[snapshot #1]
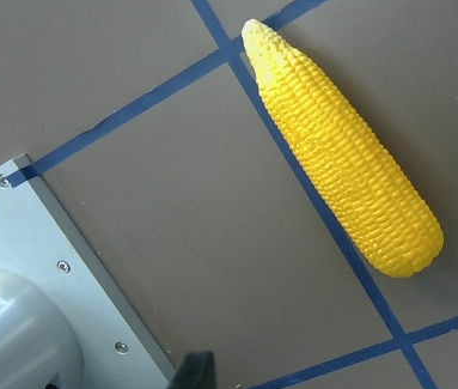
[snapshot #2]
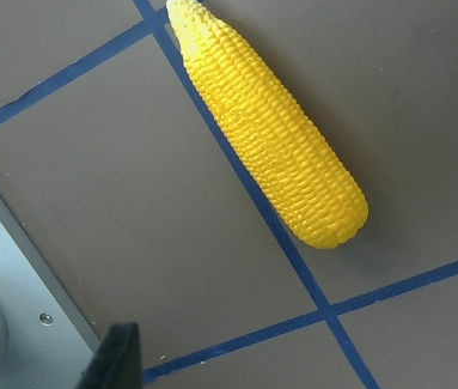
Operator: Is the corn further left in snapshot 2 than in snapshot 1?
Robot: yes
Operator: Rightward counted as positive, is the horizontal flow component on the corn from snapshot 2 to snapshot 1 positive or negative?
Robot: positive
